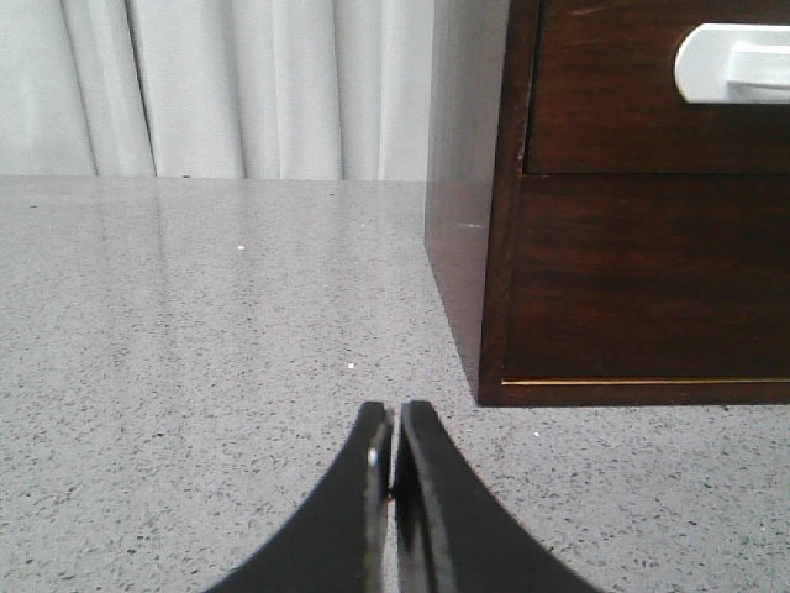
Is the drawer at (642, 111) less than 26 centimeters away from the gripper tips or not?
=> yes
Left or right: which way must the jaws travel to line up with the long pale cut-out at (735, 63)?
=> right
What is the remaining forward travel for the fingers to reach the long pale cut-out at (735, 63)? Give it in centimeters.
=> 15.7 centimeters
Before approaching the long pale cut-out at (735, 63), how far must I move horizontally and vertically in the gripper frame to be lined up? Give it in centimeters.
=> right by 13.7 centimeters, up by 6.4 centimeters
